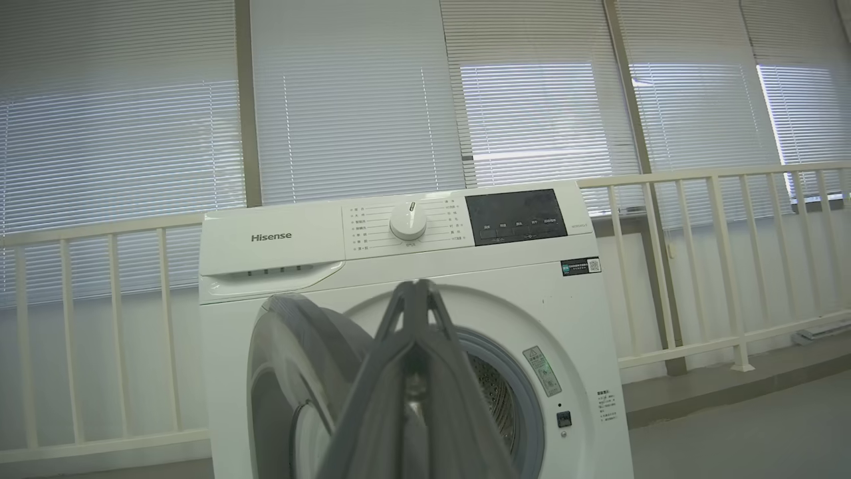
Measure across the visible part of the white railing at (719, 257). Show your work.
Physical span: about 67.3 cm
Edges: (715, 170), (724, 348)
Apparent span = sqrt((724 - 715)^2 + (348 - 170)^2) = 178 px
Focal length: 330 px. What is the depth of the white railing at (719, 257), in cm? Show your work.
Distance from the camera = focal length * physical span / apparent span = 330 * 67.3 / 178 = 124.8 cm
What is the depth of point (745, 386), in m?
1.141
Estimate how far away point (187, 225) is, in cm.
102.3
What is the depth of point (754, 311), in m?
1.227
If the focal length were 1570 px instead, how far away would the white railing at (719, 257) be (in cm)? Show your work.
Distance from the camera = focal length * physical span / apparent span = 1570 * 67.3 / 178 = 593.6 cm
